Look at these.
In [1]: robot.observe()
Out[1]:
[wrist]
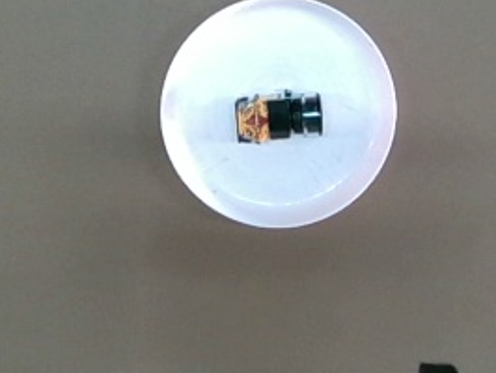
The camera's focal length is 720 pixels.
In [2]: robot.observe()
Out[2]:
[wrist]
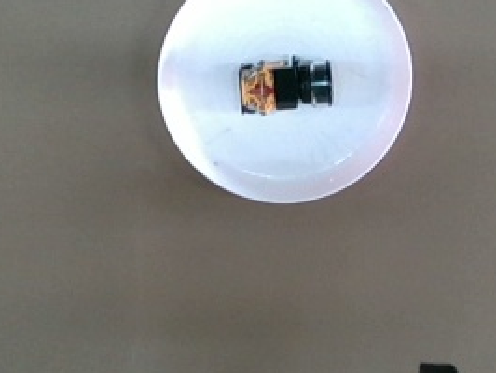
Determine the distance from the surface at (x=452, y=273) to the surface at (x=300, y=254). 12.5 centimetres.
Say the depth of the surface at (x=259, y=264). 59.2 centimetres.
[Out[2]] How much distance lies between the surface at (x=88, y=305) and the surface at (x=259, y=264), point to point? 14.5 centimetres.
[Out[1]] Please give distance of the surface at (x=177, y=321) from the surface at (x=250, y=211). 11.8 centimetres.
